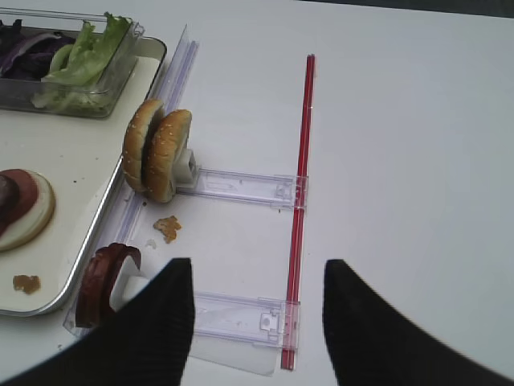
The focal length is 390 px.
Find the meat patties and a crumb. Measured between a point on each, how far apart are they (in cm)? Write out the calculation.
Meat patties: at (104, 281), depth ~ 28.5 cm
Crumb: at (168, 227), depth ~ 37.6 cm
Offset in the image plane ~ 3.7 cm
Depth offset = 37.6 - 28.5 = 9.1 cm
Distance = sqrt(offset in the image plane**2 + depth offset**2) = sqrt(3.7**2 + 9.1**2) = 9.8 cm
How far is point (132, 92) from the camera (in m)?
0.486
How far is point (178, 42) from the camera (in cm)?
54.7
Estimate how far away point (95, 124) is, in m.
0.453
